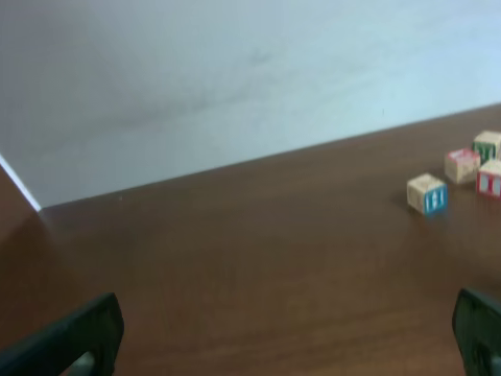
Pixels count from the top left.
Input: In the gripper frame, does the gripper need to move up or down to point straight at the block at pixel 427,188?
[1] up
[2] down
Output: 2
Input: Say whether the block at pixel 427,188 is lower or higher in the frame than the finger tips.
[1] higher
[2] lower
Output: 1
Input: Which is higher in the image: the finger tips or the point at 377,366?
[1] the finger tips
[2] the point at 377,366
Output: 1
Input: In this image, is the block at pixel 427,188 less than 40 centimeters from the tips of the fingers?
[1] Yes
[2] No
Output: 1
